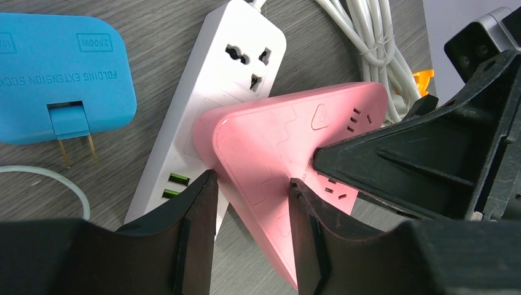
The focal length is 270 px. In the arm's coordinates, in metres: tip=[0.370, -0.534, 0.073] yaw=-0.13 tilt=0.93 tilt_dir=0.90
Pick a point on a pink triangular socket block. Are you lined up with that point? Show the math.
Pink triangular socket block: at (259, 136)
Where the gripper would land if it went straight down: (254, 180)
Gap right in the image ≈ -0.004 m
Gap up in the image ≈ 0.026 m
Image right, in the arm's axes = (cos(yaw), sin(yaw)) = (cos(-0.13), sin(-0.13)) = (0.992, -0.130)
Image up, in the arm's axes = (-sin(yaw), cos(yaw)) = (0.130, 0.992)
Move = gap right × image right + gap up × image up = -0.004 × (0.992, -0.130) + 0.026 × (0.130, 0.992) = (-0.001, 0.026) m
Goal = tip + move = (0.370, -0.534) + (-0.001, 0.026) = (0.369, -0.508) m
Length of the move = √((-0.001)² + 0.026²) = 0.026 m
Lined up (within 0.02 m)? 0.026 ≥ 0.02, so no
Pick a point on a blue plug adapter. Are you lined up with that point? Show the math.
Blue plug adapter: at (67, 95)
Where the gripper would land if it went straight down: (254, 180)
Gap right in the image ≈ -0.084 m
Gap up in the image ≈ 0.046 m
Image right, in the arm's axes = (cos(yaw), sin(yaw)) = (cos(-0.13), sin(-0.13)) = (0.992, -0.130)
Image up, in the arm's axes = (-sin(yaw), cos(yaw)) = (0.130, 0.992)
Move = gap right × image right + gap up × image up = -0.084 × (0.992, -0.130) + 0.046 × (0.130, 0.992) = (-0.077, 0.057) m
Goal = tip + move = (0.370, -0.534) + (-0.077, 0.057) = (0.293, -0.477) m
Length of the move = √((-0.077)² + 0.057²) = 0.096 m
Lined up (within 0.02 m)? 0.096 ≥ 0.02, so no
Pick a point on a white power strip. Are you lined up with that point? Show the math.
White power strip: at (239, 47)
Where the gripper would land if it went straight down: (254, 180)
Gap right in the image ≈ 0.002 m
Gap up in the image ≈ 0.076 m
Image right, in the arm's axes = (cos(yaw), sin(yaw)) = (cos(-0.13), sin(-0.13)) = (0.992, -0.130)
Image up, in the arm's axes = (-sin(yaw), cos(yaw)) = (0.130, 0.992)
Move = gap right × image right + gap up × image up = 0.002 × (0.992, -0.130) + 0.076 × (0.130, 0.992) = (0.012, 0.075) m
Goal = tip + move = (0.370, -0.534) + (0.012, 0.075) = (0.382, -0.459) m
Length of the move = √(0.012² + 0.075²) = 0.076 m
Lined up (within 0.02 m)? 0.076 ≥ 0.02, so no
